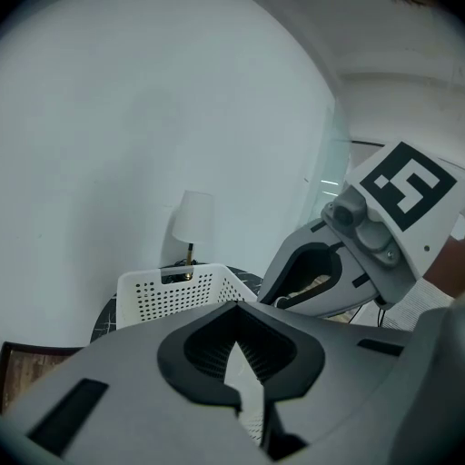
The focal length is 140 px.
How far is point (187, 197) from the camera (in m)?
0.457
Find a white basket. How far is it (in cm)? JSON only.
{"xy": [144, 299], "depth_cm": 26.4}
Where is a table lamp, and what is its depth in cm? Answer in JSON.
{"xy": [194, 218], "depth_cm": 46.4}
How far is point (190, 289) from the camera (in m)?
0.334
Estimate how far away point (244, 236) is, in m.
0.860
